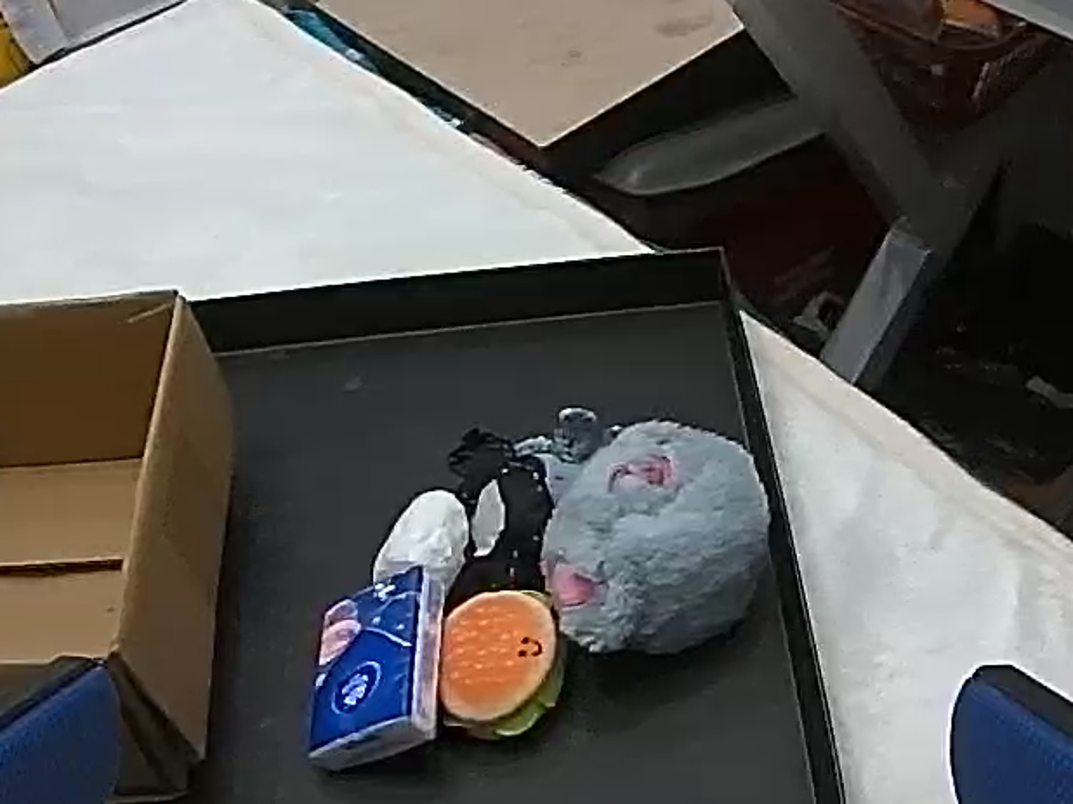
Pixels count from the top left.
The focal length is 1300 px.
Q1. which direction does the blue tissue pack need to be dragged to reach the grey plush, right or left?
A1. right

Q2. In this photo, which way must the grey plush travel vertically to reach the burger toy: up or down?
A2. down

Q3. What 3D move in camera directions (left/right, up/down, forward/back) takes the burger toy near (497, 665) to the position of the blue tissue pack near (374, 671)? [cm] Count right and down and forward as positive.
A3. [-4, 0, 0]

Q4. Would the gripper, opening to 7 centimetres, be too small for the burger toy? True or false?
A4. False

